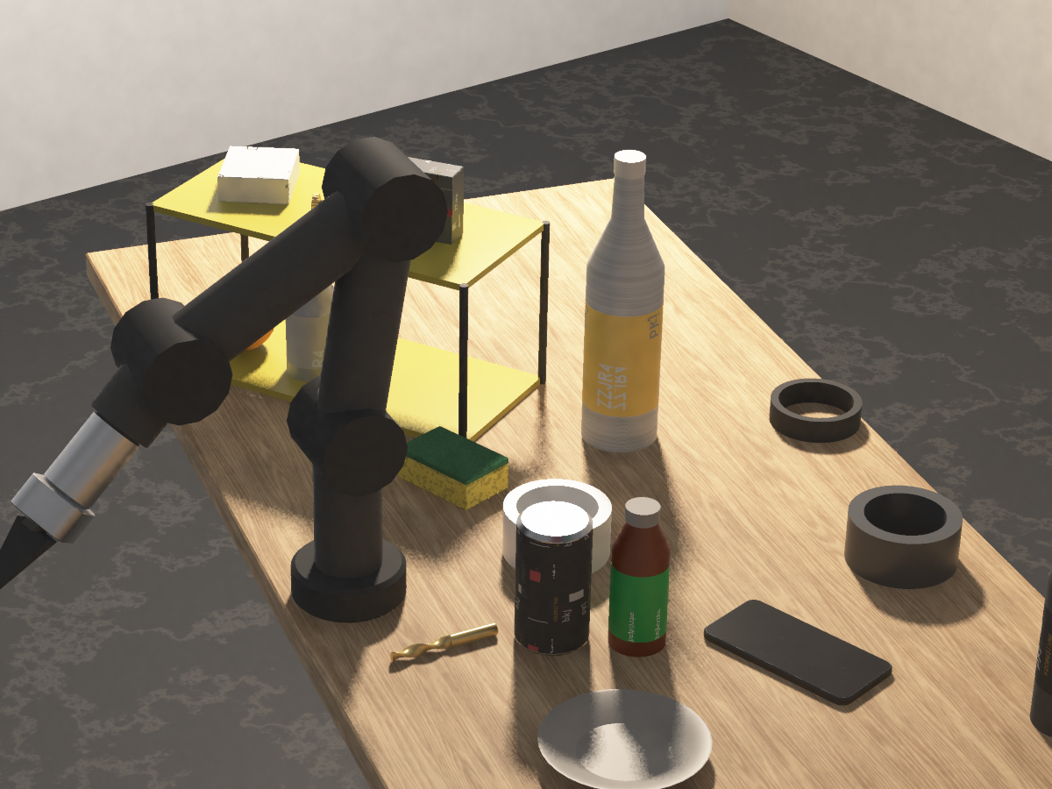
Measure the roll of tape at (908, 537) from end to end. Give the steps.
Physical size ≈ 10.3 cm
Edges: (846, 532), (959, 542)
Size in pixels = sqrt((959 - 846)^2 + (542 - 532)^2) = 113 px
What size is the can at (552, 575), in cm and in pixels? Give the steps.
Physical size ≈ 13.4 cm
Edges: (550, 655), (555, 502)
Size in pixels = sqrt((555 - 550)^2 + (655 - 502)^2) = 153 px
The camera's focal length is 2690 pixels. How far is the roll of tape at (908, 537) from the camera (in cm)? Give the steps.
Depth = focal length * physical size / size in pixels = 2690 * 10.3 / 113 = 245.2 cm
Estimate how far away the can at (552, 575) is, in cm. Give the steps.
Depth = focal length * physical size / size in pixels = 2690 * 13.4 / 153 = 235.6 cm
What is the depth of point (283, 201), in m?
2.715
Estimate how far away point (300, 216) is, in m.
2.693
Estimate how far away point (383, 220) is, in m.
2.208
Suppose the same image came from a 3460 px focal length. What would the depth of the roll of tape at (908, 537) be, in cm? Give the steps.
Depth = focal length * physical size / size in pixels = 3460 * 10.3 / 113 = 315.4 cm
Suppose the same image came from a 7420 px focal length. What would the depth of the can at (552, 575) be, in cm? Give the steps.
Depth = focal length * physical size / size in pixels = 7420 * 13.4 / 153 = 649.9 cm
